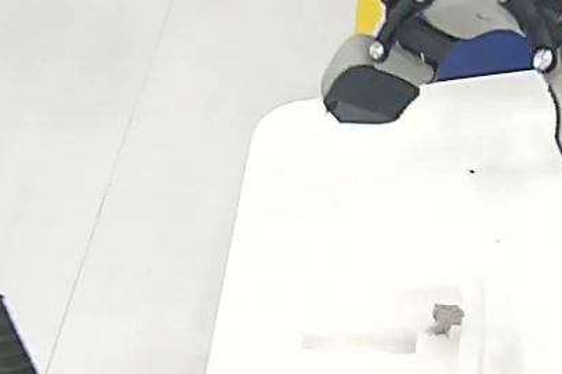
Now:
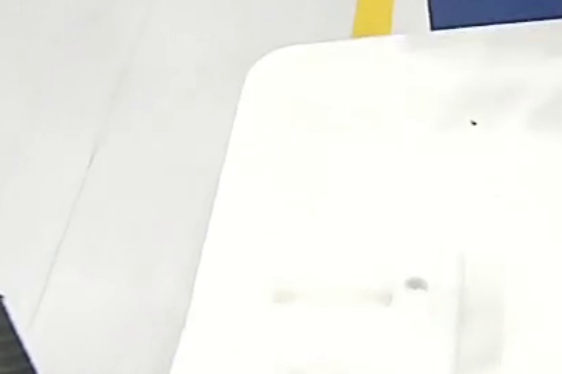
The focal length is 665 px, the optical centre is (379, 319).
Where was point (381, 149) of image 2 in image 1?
[387, 199]
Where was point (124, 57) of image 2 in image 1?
[131, 105]
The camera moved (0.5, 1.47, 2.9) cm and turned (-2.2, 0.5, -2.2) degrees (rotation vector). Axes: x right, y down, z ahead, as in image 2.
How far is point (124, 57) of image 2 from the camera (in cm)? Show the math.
In image 1: (131, 105)
Lens distortion: small
With the camera's turn undone = (131, 105) rotated by (2.2, -0.5, 2.2) degrees = (130, 66)
Shift in y = 66 - 57 = 9 px, too small to triangulate
Depth by eye ≈ 175.0 cm
